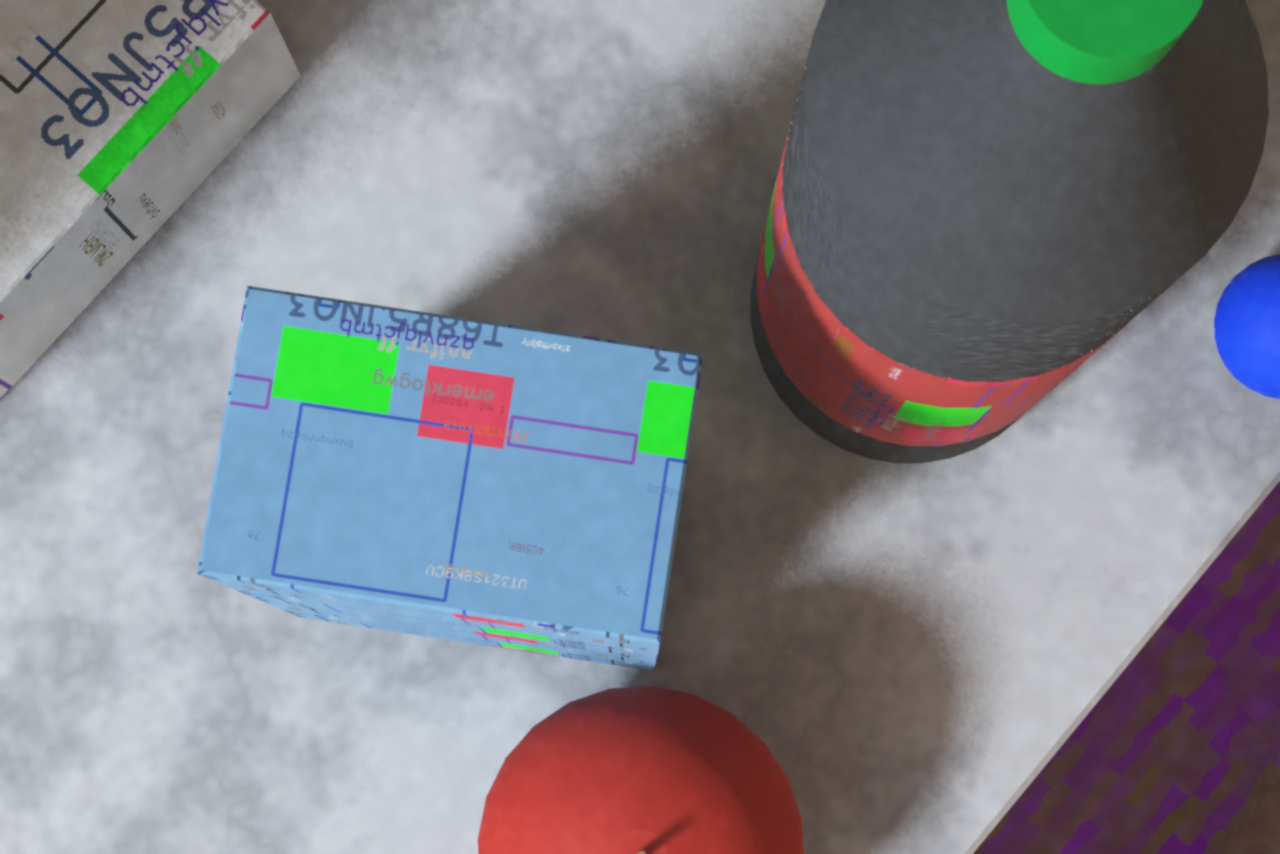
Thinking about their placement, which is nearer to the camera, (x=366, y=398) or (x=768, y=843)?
(x=366, y=398)

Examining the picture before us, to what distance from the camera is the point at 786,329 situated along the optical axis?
2.067ft

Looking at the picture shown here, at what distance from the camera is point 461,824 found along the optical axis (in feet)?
2.290

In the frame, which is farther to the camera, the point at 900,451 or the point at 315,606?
the point at 900,451

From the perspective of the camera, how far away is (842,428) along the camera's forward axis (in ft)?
2.226

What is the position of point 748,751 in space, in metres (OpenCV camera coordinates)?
(0.027, 0.081, 0.643)

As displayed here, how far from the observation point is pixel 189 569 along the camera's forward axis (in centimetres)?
70.7

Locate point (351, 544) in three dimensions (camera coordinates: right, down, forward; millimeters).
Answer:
(-61, 25, 539)

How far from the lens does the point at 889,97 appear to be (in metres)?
0.462

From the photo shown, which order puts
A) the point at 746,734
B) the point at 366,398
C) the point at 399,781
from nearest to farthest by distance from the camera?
the point at 366,398 < the point at 746,734 < the point at 399,781

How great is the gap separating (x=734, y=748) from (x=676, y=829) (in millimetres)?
29

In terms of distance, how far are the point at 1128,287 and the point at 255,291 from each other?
18.6 centimetres

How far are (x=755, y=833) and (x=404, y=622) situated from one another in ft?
0.331

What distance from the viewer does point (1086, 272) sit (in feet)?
1.539

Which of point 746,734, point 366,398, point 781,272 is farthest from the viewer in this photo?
point 746,734

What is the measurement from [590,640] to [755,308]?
0.489 ft

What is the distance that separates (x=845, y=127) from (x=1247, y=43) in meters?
0.077

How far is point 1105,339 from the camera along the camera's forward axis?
54.2 centimetres

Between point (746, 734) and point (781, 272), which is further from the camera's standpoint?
point (746, 734)

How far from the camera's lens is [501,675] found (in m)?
0.703

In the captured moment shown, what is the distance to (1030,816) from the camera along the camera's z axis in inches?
60.45

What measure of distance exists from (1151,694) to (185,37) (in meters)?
1.016

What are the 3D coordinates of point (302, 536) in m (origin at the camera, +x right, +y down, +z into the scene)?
(-0.071, 0.023, 0.539)
